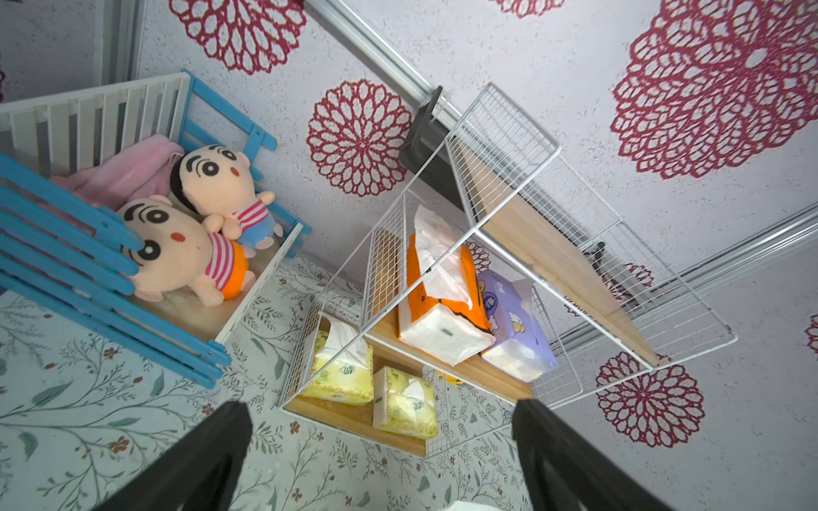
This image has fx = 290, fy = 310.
For the next grasp on the lavender tissue pack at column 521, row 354, shift left or shift right?
Aligning the TCP with the lavender tissue pack requires a shift to the right.

How far does the TCP still need to travel forward to reach the level of the lavender tissue pack? I need it in millimeters.
Only counting the approach direction, the lavender tissue pack is forward of the fingertip plane by 230mm.

